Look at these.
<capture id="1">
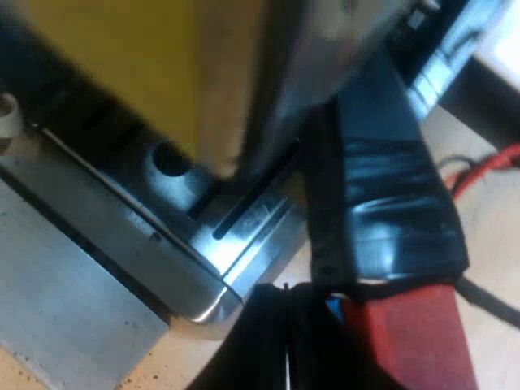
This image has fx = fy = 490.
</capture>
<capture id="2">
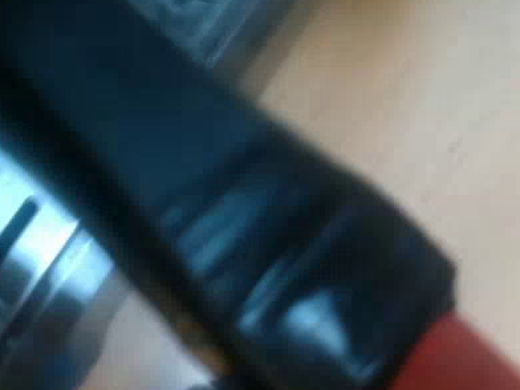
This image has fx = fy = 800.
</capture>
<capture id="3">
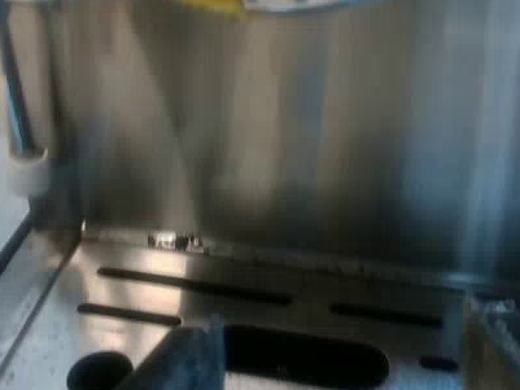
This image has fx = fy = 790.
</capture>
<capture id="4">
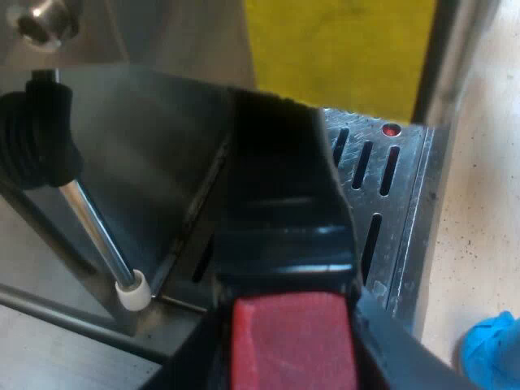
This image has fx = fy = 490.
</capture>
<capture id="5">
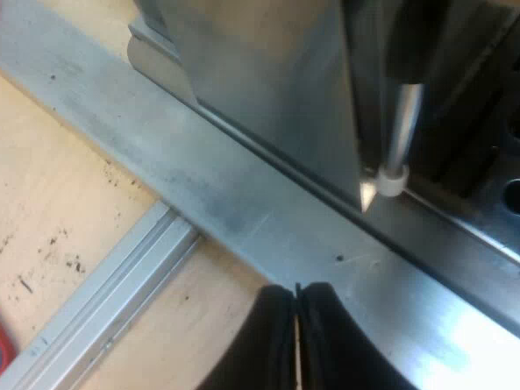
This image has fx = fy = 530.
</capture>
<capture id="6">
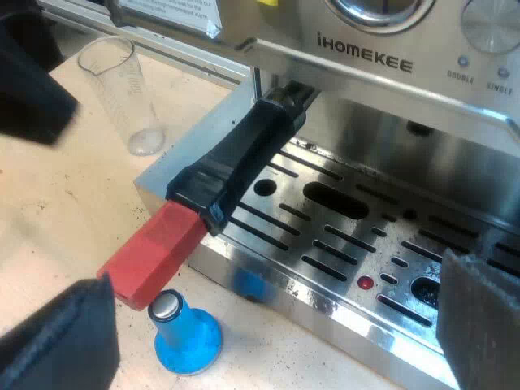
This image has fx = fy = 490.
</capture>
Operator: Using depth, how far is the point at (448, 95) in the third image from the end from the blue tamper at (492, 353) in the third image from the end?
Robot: Around 0.224 metres.
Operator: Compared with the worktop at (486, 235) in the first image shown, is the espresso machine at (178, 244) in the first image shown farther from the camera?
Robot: Nope.
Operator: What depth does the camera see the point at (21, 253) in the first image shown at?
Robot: It's roughly 0.218 metres from the lens.
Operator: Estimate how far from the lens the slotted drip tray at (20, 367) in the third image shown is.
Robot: 0.246 metres or so.
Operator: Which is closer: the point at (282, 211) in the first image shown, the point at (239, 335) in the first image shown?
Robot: That would be the point at (239, 335) in the first image shown.
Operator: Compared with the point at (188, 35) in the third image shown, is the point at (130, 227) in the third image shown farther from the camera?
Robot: Yep.
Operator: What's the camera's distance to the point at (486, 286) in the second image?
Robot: Roughly 0.306 metres from the viewpoint.
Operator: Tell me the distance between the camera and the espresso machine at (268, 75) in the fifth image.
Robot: Its depth is about 0.223 metres.
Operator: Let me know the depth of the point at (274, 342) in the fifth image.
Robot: Depth: 0.089 metres.
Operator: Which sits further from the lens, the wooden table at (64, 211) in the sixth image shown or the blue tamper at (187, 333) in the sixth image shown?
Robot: The wooden table, by depth.
